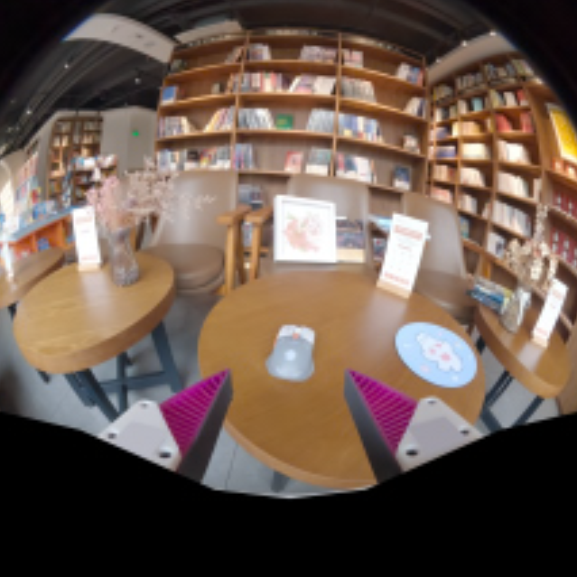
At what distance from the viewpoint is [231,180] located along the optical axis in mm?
1150

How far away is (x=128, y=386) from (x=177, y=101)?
7.404ft

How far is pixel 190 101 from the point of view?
4.884ft

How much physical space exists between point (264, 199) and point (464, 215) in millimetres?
2723

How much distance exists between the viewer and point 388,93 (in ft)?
5.059

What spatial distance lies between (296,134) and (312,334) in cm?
191.1

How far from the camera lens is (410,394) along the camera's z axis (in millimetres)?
312

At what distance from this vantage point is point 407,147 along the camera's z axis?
5.421 feet

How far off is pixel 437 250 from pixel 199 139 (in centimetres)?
224.7

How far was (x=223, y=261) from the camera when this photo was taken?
1017 millimetres

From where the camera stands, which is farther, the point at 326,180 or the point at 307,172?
the point at 307,172

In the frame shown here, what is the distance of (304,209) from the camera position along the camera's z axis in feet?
3.341

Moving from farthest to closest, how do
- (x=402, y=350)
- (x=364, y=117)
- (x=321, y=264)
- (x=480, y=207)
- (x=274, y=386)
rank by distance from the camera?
(x=480, y=207), (x=364, y=117), (x=321, y=264), (x=402, y=350), (x=274, y=386)

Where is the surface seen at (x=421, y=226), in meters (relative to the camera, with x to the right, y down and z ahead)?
(0.343, -0.159, 0.529)

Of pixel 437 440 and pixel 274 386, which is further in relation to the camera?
pixel 274 386

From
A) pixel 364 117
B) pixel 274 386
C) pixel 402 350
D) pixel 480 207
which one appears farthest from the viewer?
pixel 480 207

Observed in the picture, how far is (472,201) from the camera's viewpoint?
83.44 inches

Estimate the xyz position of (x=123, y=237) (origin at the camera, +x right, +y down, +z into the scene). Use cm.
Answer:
(-41.3, -12.6, 47.5)

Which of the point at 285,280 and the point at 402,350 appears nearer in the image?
the point at 402,350

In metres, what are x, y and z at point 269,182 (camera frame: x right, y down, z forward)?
(-0.182, -1.004, 2.099)

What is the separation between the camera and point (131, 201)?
0.423m

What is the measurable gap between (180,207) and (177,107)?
1.439 metres

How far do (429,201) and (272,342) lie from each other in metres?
1.265
